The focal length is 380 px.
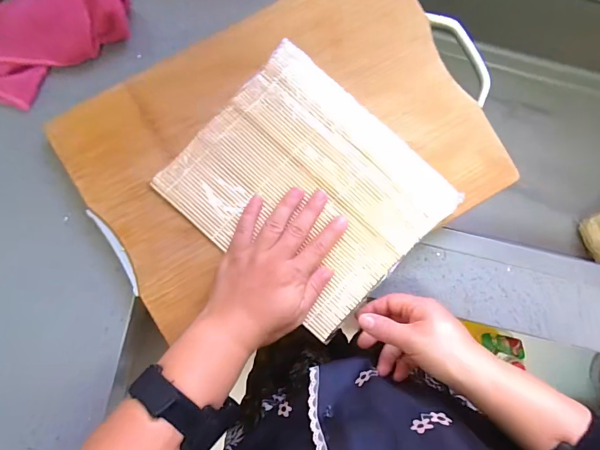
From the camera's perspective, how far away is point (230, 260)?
0.36 metres

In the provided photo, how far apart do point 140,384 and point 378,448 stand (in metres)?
0.18

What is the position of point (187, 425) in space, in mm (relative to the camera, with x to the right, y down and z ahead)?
(-83, 149, 282)

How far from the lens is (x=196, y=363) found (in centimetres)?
30.0

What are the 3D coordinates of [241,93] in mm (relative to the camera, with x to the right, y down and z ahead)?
(-57, -130, 394)

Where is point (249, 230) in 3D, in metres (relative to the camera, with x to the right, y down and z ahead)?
(-0.048, 0.006, 0.375)

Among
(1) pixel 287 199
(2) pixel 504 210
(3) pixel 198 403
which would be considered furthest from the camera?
(2) pixel 504 210

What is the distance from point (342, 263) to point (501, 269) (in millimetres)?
180

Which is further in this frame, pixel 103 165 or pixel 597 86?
pixel 597 86

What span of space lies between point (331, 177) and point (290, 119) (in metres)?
0.07

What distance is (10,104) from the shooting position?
0.41m

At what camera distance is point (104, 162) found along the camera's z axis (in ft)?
1.26

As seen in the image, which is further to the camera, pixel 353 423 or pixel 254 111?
pixel 254 111

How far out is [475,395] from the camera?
0.30m

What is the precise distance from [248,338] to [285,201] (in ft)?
0.43

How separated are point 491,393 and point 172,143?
1.202 ft

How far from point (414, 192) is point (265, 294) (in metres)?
0.18

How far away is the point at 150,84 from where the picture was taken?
397 millimetres

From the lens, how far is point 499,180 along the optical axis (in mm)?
393

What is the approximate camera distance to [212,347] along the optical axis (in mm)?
309

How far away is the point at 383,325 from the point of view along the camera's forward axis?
1.141ft

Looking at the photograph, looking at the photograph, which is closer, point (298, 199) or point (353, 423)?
point (353, 423)

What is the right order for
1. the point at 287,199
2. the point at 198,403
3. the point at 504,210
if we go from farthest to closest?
the point at 504,210 → the point at 287,199 → the point at 198,403
